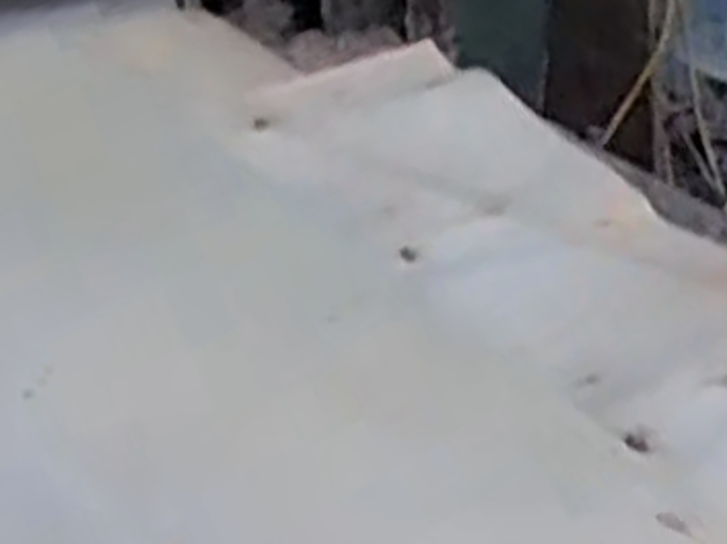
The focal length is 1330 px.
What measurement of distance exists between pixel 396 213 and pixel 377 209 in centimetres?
1.6

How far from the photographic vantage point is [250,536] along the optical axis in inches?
24.94

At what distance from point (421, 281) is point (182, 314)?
17.4 centimetres

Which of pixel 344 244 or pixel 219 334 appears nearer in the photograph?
pixel 219 334

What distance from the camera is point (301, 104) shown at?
3.998 feet

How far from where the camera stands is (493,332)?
86.9 cm

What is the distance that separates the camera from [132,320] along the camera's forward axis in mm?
868

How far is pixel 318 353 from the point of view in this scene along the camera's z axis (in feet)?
2.67

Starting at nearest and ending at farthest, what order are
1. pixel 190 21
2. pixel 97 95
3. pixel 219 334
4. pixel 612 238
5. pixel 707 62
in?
pixel 219 334
pixel 612 238
pixel 97 95
pixel 190 21
pixel 707 62

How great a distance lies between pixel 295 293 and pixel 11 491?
0.29 meters

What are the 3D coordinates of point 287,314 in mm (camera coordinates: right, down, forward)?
(-50, 28, 883)

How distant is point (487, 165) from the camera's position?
1152mm

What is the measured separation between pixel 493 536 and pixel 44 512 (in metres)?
0.22

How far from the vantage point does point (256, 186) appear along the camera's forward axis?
1.10m

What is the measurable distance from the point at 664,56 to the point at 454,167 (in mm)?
509

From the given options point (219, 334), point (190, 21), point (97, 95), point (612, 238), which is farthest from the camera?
point (190, 21)

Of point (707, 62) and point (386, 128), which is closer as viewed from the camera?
point (386, 128)

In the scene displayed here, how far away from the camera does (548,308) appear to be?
3.153 feet

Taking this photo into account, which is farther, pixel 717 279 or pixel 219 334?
pixel 717 279

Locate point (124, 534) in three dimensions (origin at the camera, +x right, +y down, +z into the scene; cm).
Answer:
(-11.3, 12.4, 64.0)

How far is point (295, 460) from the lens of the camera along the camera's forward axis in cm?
68.4

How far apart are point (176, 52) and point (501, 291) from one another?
0.49 metres

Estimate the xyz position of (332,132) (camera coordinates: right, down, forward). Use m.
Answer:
(-0.027, -0.124, 1.182)
